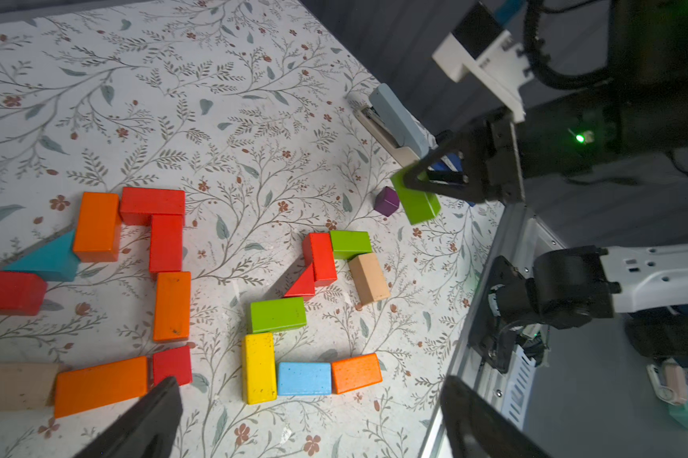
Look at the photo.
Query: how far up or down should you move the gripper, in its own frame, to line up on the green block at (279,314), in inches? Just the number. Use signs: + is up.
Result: -4.3
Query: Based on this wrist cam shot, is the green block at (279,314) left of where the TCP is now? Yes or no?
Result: Yes
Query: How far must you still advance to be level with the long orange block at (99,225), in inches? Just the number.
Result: 6.7
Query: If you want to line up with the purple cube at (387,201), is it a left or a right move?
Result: right
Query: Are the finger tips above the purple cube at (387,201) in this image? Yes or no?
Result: No
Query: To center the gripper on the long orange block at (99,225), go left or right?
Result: left
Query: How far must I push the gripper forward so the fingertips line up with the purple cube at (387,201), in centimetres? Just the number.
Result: 33.3
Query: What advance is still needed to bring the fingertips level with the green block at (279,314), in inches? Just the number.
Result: 6.2
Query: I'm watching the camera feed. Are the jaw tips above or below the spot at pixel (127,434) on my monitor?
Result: Above
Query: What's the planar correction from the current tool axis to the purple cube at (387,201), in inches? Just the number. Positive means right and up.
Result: 4.8, -2.1
